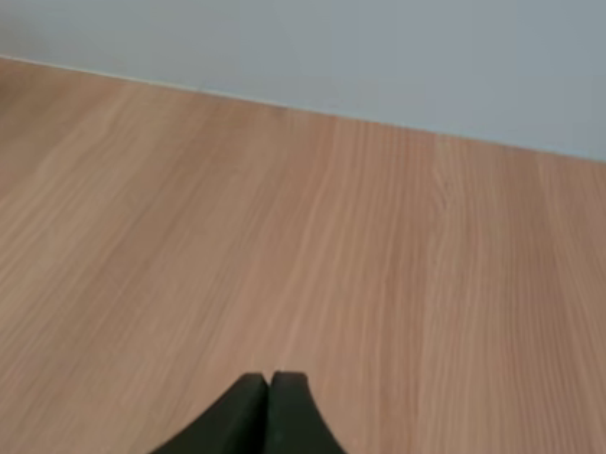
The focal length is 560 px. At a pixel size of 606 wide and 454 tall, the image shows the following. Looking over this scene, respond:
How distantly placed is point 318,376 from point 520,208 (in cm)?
20.7

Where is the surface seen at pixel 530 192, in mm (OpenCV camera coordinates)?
(167, -25, 403)

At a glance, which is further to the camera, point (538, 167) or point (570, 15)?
point (538, 167)

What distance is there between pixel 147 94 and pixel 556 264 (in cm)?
34.2

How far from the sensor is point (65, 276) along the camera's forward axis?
31.1 cm

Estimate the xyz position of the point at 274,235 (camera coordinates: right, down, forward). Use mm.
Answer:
(-17, 6, 348)

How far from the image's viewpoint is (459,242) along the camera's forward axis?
0.354 meters

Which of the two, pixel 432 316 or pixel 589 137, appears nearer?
pixel 432 316

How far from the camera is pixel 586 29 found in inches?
15.10

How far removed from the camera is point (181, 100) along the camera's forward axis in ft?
1.534

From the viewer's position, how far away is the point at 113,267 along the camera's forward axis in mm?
318

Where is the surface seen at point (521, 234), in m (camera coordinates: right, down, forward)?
(0.146, 0.005, 0.365)

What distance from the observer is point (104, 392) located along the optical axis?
25.7cm

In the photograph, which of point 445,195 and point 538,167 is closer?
point 445,195

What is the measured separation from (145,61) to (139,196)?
16.3cm

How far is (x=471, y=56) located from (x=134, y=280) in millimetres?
287

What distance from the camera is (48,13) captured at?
0.469 metres

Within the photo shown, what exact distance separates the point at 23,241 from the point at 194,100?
0.633 feet

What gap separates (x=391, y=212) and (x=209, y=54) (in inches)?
8.10

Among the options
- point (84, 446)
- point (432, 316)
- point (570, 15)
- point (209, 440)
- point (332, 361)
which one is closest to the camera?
point (209, 440)

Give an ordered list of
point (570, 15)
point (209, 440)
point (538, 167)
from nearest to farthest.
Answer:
point (209, 440), point (570, 15), point (538, 167)

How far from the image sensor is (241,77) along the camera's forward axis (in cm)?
46.6

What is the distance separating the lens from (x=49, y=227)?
1.116 feet
